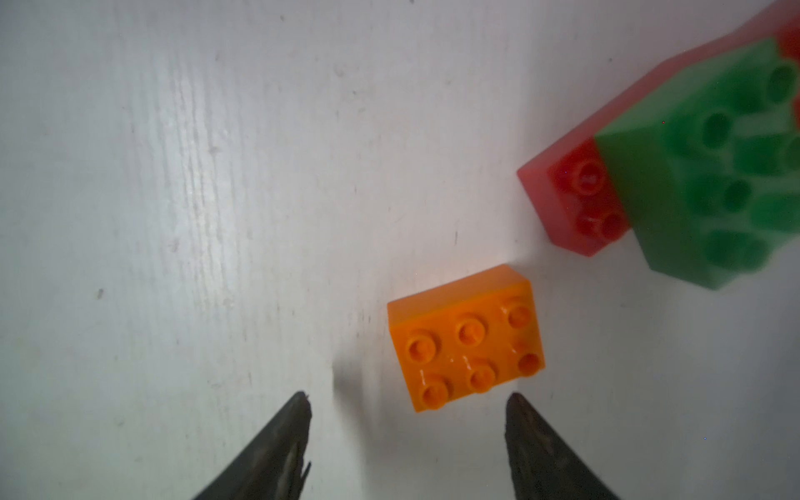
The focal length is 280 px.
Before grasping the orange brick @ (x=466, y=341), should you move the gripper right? yep
